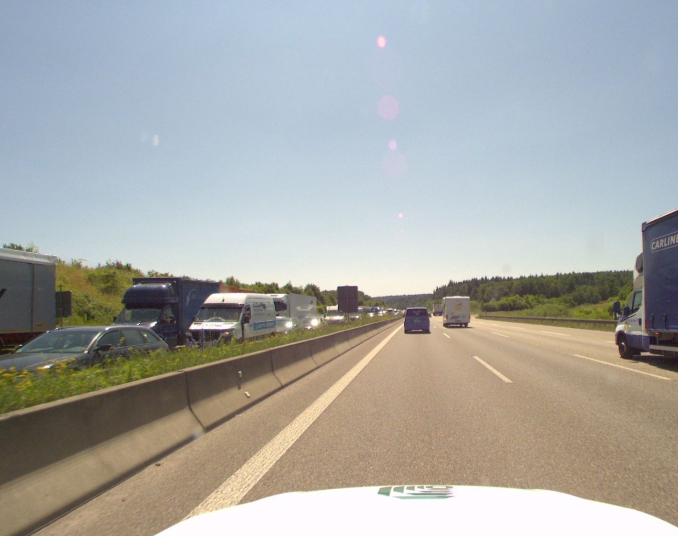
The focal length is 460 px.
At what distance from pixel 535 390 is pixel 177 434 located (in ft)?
19.2

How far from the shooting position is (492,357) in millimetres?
13770

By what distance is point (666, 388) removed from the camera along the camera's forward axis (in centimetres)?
752

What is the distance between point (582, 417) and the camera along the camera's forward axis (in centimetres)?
571

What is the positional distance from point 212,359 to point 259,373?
176cm

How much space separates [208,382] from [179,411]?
3.09 feet

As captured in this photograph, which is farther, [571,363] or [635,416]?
[571,363]

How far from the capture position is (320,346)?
1414 cm

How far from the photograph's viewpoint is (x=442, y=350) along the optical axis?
16.9 metres

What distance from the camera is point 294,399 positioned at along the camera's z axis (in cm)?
795

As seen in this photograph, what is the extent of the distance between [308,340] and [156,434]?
304 inches

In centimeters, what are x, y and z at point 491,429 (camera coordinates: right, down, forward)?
(193, 200, 541)

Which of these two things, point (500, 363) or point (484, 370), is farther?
point (500, 363)

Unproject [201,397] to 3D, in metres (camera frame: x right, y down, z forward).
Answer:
(-1.80, 1.76, 6.50)

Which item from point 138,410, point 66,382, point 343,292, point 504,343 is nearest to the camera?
point 66,382

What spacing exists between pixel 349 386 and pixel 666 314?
8.11 metres

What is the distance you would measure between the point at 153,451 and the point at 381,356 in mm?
10754

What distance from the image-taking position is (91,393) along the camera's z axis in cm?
448

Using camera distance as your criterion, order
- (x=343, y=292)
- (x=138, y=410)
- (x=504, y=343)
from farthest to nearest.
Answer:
(x=343, y=292) > (x=504, y=343) > (x=138, y=410)

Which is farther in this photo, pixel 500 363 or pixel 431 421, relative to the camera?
pixel 500 363

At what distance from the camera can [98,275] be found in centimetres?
5083

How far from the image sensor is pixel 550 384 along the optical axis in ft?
28.1

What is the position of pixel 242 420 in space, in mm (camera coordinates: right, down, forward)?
(-1284, 2104, 6521)
